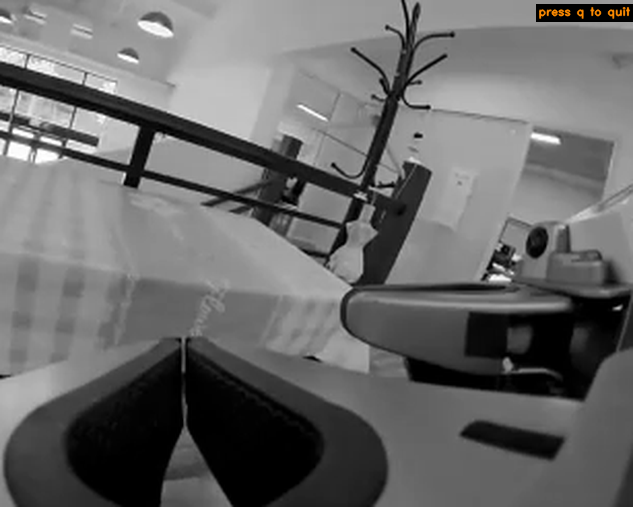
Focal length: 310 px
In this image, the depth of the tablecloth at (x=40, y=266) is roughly 32.3 centimetres.
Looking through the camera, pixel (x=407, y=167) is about 203.0 centimetres away.
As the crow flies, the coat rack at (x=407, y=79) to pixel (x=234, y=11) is 419.8 centimetres.
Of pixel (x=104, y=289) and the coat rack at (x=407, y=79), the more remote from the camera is the coat rack at (x=407, y=79).
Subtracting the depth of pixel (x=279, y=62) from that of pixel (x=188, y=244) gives -282.9 centimetres.
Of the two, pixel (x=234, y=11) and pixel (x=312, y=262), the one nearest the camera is pixel (x=312, y=262).
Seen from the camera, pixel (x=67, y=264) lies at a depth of 35.1 centimetres.
